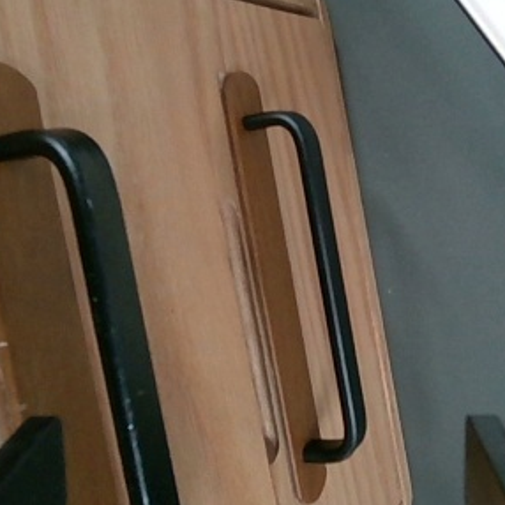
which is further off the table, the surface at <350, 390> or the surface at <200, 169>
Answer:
the surface at <200, 169>
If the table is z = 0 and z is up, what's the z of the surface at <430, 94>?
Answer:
approximately 0 mm
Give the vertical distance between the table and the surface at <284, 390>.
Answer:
approximately 143 mm
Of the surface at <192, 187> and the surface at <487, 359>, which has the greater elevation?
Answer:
the surface at <192, 187>
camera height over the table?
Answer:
approximately 408 mm
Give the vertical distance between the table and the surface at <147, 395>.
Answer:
approximately 274 mm
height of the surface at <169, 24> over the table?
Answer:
approximately 177 mm
